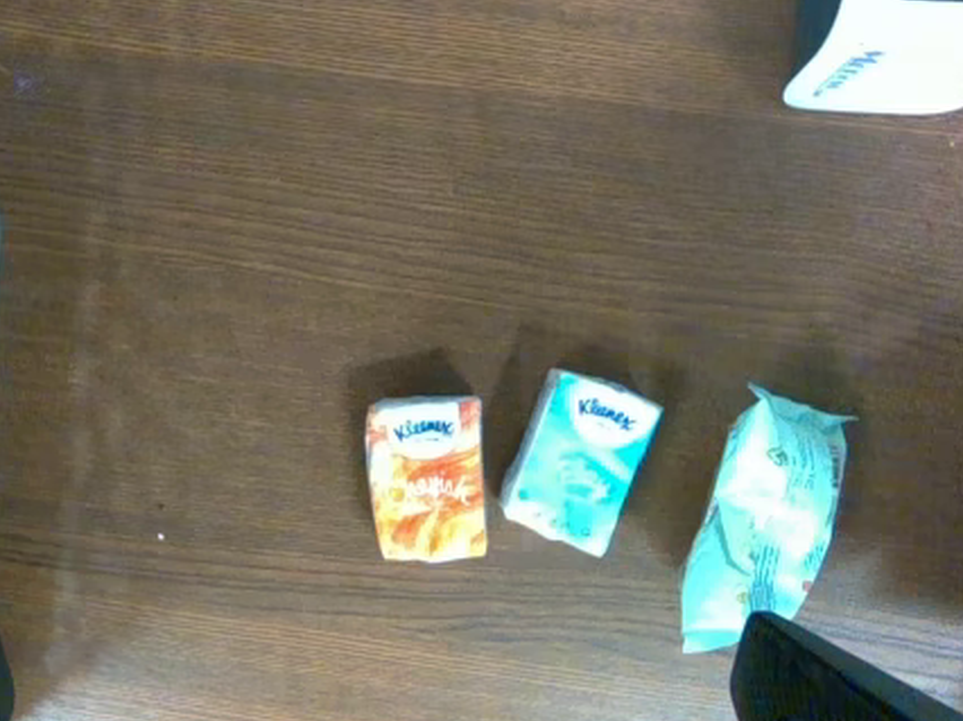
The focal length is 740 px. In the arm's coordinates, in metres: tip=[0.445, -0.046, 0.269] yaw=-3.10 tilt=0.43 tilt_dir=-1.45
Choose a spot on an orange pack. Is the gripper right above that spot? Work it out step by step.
Orange pack: at (423, 430)
Spot straight below the gripper: (396, 458)
Gap right in the picture ≈ 0.013 m
Gap up in the picture ≈ 0.013 m
Picture right, in the arm's axes = (cos(yaw), sin(yaw)) = (cos(-3.10), sin(-3.10)) = (-0.999, -0.042)
Picture up, in the arm's axes = (-sin(yaw), cos(yaw)) = (0.042, -0.999)
Move = gap right * picture right + gap up * picture up = 0.013 * (-0.999, -0.042) + 0.013 * (0.042, -0.999) = (-0.012, -0.014) m
Target = tip + move = (0.445, -0.046) + (-0.012, -0.014) = (0.433, -0.060) m
Length of the move = sqrt((-0.012)^2 + (-0.014)^2) = 0.018 m
Lined up (within 0.02 m)? 0.018 < 0.02, so yes
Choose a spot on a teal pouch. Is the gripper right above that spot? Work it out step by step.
Teal pouch: at (760, 548)
Spot straight below the gripper: (396, 458)
Gap right in the picture ≈ 0.163 m
Gap up in the picture ≈ -0.037 m
Picture right, in the arm's axes = (cos(yaw), sin(yaw)) = (cos(-3.10), sin(-3.10)) = (-0.999, -0.042)
Picture up, in the arm's axes = (-sin(yaw), cos(yaw)) = (0.042, -0.999)
Move = gap right * picture right + gap up * picture up = 0.163 * (-0.999, -0.042) + (-0.037) * (0.042, -0.999) = (-0.164, 0.030) m
Target = tip + move = (0.445, -0.046) + (-0.164, 0.030) = (0.281, -0.016) m
Length of the move = sqrt((-0.164)^2 + 0.030^2) = 0.167 m
Lined up (within 0.02 m)? 0.167 >= 0.02, so no
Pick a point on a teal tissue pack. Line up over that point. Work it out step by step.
Teal tissue pack: at (593, 421)
Spot straight below the gripper: (396, 458)
Gap right in the picture ≈ 0.091 m
Gap up in the picture ≈ 0.018 m
Picture right, in the arm's axes = (cos(yaw), sin(yaw)) = (cos(-3.10), sin(-3.10)) = (-0.999, -0.042)
Picture up, in the arm's axes = (-sin(yaw), cos(yaw)) = (0.042, -0.999)
Move = gap right * picture right + gap up * picture up = 0.091 * (-0.999, -0.042) + 0.018 * (0.042, -0.999) = (-0.090, -0.022) m
Target = tip + move = (0.445, -0.046) + (-0.090, -0.022) = (0.355, -0.068) m
Length of the move = sqrt((-0.090)^2 + (-0.022)^2) = 0.093 m
Already lined up (within 0.02 m)? 0.093 >= 0.02, so no
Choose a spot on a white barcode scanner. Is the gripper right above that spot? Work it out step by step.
White barcode scanner: at (905, 50)
Spot straight below the gripper: (396, 458)
Gap right in the picture ≈ 0.209 m
Gap up in the picture ≈ 0.175 m
Picture right, in the arm's axes = (cos(yaw), sin(yaw)) = (cos(-3.10), sin(-3.10)) = (-0.999, -0.042)
Picture up, in the arm's axes = (-sin(yaw), cos(yaw)) = (0.042, -0.999)
Move = gap right * picture right + gap up * picture up = 0.209 * (-0.999, -0.042) + 0.175 * (0.042, -0.999) = (-0.201, -0.184) m
Target = tip + move = (0.445, -0.046) + (-0.201, -0.184) = (0.244, -0.230) m
Length of the move = sqrt((-0.201)^2 + (-0.184)^2) = 0.273 m
Lined up (within 0.02 m)? 0.273 >= 0.02, so no
